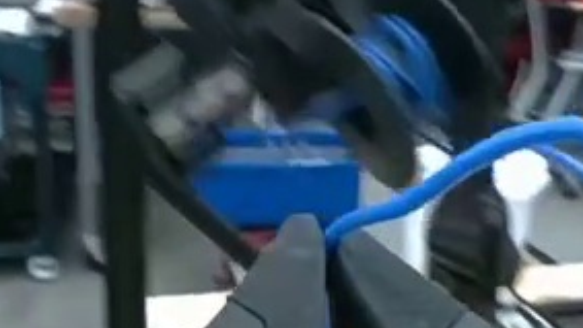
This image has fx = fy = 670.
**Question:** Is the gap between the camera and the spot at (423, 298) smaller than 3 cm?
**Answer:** no

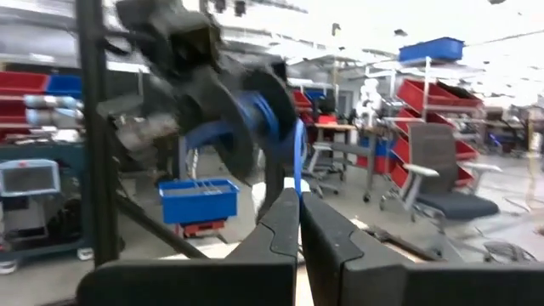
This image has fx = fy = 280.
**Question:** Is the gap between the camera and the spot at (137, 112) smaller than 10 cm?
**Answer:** no

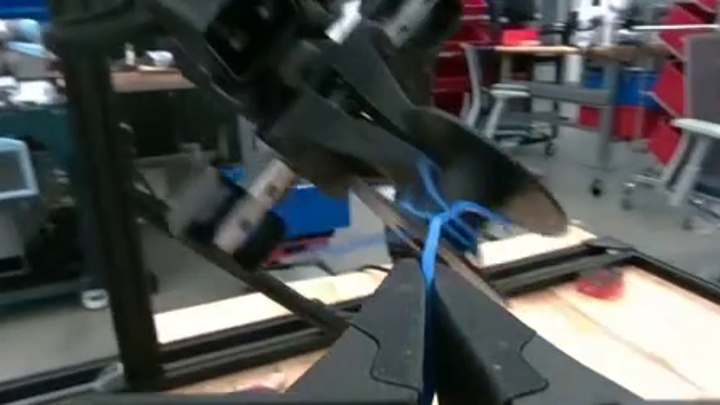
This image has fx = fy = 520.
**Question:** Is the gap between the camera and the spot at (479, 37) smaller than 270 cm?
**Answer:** no

